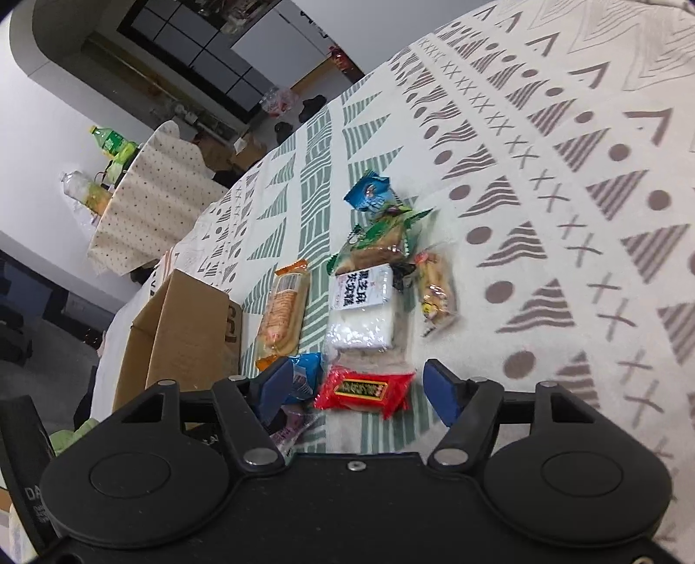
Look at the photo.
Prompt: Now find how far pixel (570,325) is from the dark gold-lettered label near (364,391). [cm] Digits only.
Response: 12.4

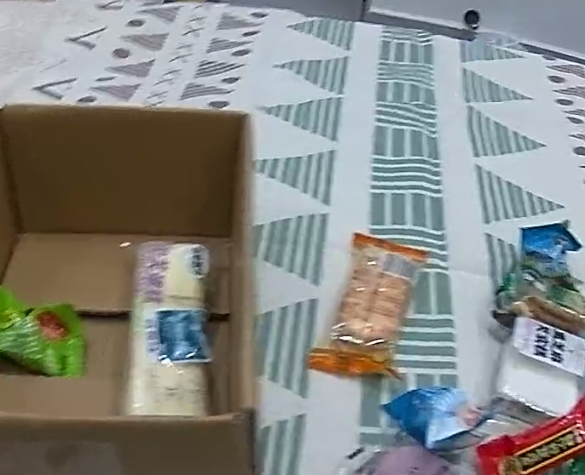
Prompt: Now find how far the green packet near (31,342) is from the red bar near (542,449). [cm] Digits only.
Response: 27.1

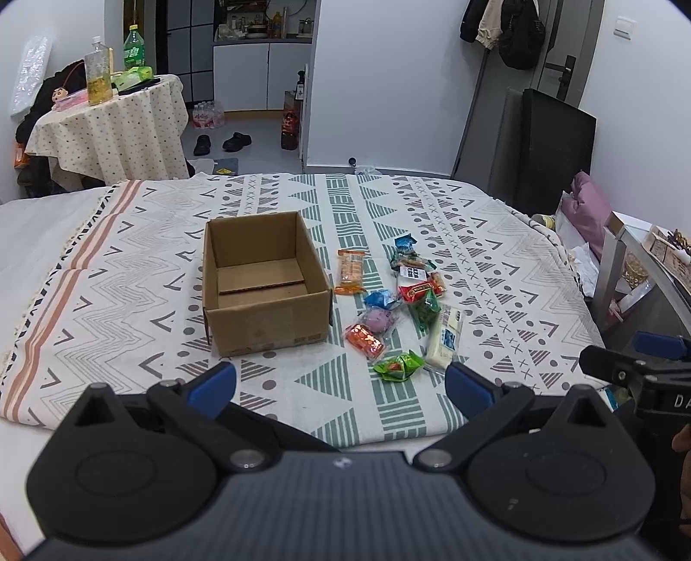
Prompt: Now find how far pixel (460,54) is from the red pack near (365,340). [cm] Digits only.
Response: 171.8

